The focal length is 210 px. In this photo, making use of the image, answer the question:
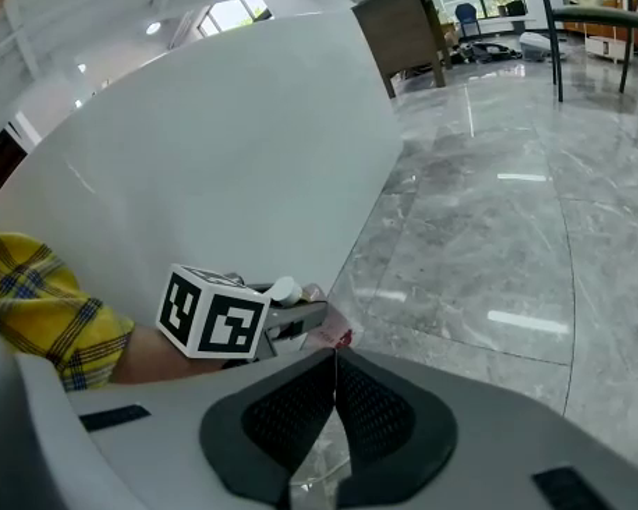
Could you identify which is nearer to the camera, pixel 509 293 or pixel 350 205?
pixel 509 293

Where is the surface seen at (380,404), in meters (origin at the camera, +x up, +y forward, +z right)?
(-0.056, 0.068, 0.022)

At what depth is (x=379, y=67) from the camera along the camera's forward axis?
1.188 m

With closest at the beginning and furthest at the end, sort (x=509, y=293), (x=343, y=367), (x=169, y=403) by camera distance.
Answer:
1. (x=169, y=403)
2. (x=343, y=367)
3. (x=509, y=293)

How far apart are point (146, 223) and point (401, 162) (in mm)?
789

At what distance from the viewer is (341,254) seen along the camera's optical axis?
0.548 m

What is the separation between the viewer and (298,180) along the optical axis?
411mm

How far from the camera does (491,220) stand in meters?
0.398

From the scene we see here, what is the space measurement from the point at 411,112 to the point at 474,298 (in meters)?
1.155

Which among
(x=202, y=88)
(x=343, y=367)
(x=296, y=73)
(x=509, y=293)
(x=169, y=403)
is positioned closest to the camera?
(x=169, y=403)

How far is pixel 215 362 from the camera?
0.597 ft

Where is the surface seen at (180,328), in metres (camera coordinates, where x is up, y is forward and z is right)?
(-0.062, 0.158, -0.117)

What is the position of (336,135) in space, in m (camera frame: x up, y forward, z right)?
(0.295, 0.476, 0.040)

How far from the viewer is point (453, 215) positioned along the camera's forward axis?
1.527 feet

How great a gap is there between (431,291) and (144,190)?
50.3 cm

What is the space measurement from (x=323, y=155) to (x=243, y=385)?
1.560 feet

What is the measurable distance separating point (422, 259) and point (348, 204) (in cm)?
23.7

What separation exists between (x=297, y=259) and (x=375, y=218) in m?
0.300

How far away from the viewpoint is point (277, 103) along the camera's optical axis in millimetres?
343

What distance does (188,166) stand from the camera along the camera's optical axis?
0.257 metres

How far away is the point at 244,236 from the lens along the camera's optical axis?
0.341 m

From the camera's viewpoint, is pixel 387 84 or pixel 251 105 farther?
pixel 387 84

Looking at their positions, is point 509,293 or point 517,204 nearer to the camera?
point 509,293
